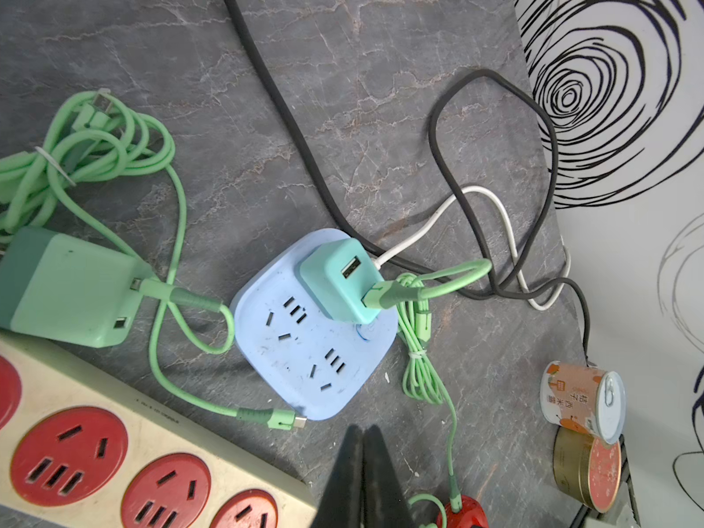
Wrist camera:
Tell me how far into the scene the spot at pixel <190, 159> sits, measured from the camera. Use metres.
0.186
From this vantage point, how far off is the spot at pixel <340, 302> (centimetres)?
15.4
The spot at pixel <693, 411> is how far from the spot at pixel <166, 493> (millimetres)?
623
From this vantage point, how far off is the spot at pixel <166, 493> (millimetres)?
144
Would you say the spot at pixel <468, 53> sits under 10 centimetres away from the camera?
Nope
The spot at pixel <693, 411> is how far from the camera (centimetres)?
38.9
